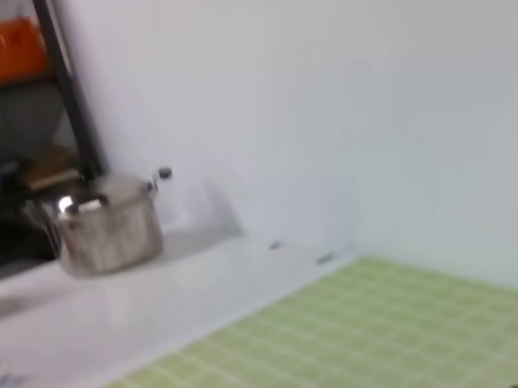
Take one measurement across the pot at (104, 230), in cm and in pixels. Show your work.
Actual size ≈ 18.0 cm
Edges: (100, 179), (130, 265)
Size in pixels = sqrt((130 - 100)^2 + (265 - 179)^2) = 91 px
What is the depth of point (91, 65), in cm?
161.1
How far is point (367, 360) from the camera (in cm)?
78.8
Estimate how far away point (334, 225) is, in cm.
114.5
